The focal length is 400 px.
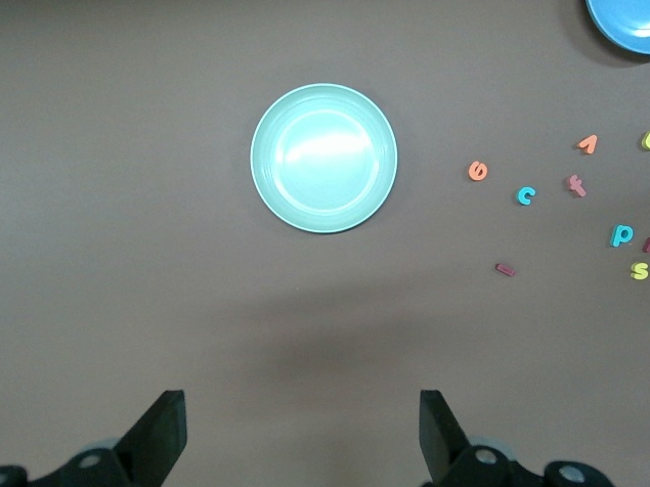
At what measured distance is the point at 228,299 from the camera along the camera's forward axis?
58.2 centimetres

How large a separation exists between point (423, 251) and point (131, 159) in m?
0.436

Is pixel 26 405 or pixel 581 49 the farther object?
pixel 26 405

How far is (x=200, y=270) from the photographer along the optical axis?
0.578 meters

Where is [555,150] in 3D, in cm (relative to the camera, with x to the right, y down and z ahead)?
(32.6, -13.1, 55.7)

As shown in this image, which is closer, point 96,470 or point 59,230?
point 96,470

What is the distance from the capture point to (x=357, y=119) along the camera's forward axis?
542 mm

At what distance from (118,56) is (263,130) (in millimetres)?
228

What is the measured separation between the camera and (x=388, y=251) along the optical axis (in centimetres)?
57.3

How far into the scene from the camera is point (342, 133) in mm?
547

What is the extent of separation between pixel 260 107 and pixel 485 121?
0.315m

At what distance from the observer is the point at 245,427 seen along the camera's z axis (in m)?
0.604

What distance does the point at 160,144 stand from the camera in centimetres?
55.9

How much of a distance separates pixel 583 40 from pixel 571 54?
2.4 centimetres

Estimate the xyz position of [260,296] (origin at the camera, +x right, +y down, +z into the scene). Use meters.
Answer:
(-0.094, 0.077, 0.581)

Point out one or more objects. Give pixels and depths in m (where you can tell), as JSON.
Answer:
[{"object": "blue plate", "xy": [624, 21], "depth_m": 0.529}, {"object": "dark red letter", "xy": [649, 245]}]

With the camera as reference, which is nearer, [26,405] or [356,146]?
[356,146]

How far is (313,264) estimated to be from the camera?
1.889 ft
